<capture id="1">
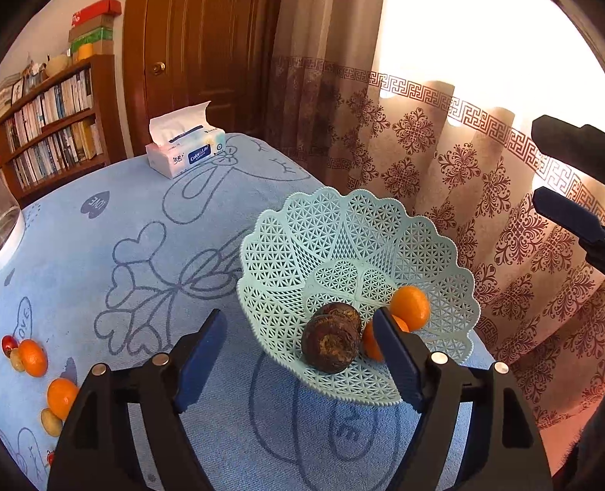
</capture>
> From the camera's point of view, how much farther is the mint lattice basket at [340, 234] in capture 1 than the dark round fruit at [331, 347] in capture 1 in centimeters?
That's about 12 cm.
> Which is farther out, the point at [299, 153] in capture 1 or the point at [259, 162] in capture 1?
Probably the point at [299, 153] in capture 1.
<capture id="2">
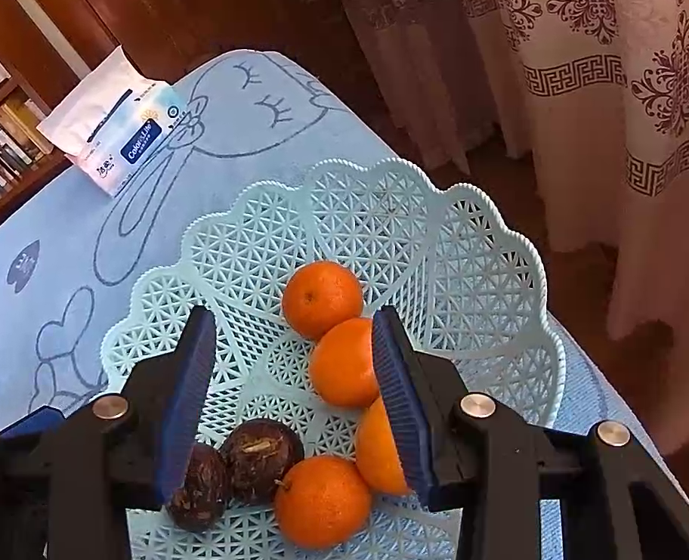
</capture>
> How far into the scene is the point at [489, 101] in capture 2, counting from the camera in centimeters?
I'd say 101 cm.
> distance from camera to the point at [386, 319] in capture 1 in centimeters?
It's roughly 10 cm from the lens.
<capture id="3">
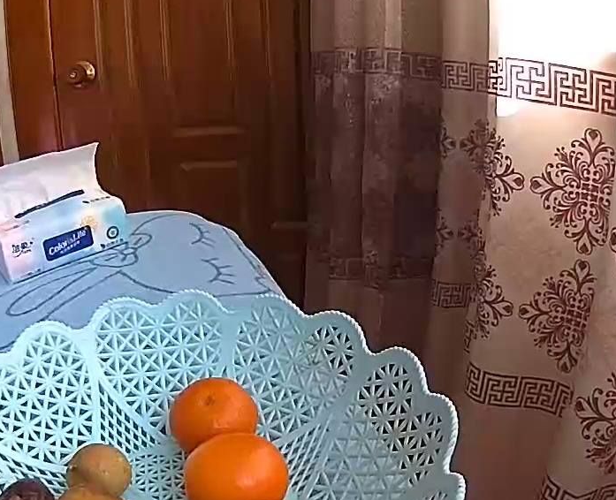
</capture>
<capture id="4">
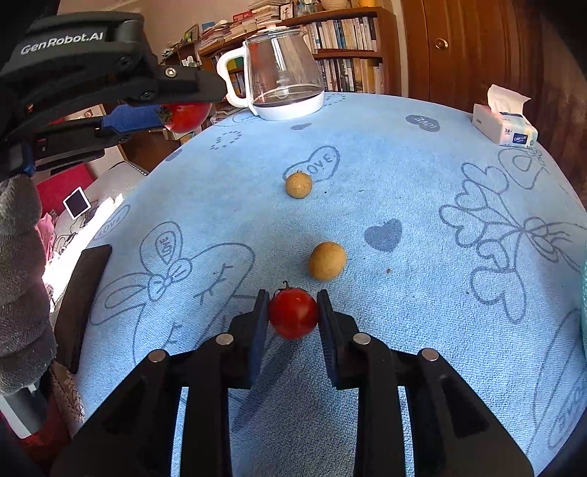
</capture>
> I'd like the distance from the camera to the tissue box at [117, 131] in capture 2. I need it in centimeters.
That's 40 cm.
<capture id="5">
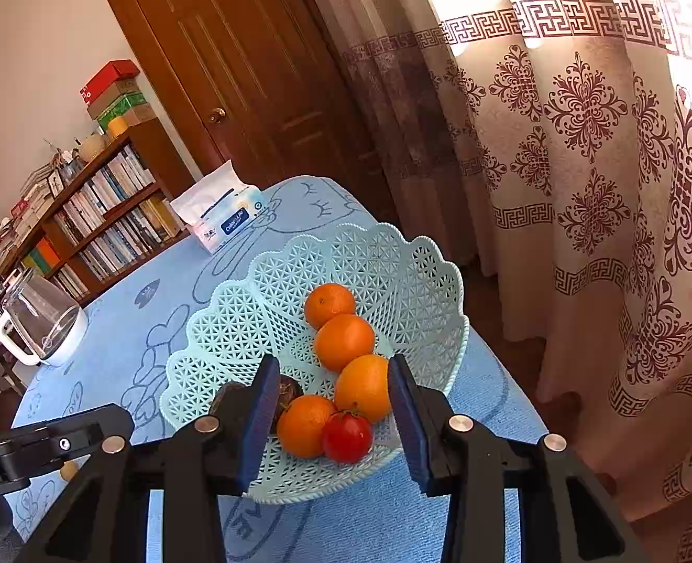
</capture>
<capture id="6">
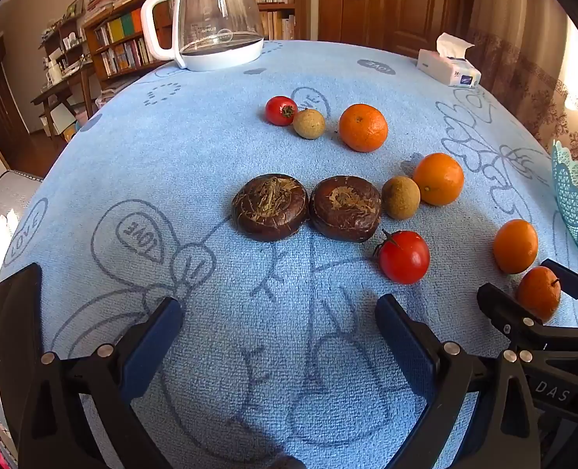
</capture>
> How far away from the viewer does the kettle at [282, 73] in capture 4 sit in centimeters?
It's about 33 cm away.
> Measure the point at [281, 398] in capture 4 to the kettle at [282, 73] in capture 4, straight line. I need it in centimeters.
It's about 45 cm.
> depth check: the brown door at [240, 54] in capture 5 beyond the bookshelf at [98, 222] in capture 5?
no
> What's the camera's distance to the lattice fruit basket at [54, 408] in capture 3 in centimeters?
Roughly 23 cm from the viewpoint.
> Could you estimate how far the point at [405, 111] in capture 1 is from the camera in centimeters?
52 cm, roughly.
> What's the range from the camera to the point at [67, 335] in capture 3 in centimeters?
About 25 cm from the camera.
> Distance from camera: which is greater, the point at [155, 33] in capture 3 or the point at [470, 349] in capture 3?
The point at [155, 33] in capture 3 is the farther one.
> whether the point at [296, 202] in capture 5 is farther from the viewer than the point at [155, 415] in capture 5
yes
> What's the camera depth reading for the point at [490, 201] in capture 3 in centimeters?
Depth: 65 cm.
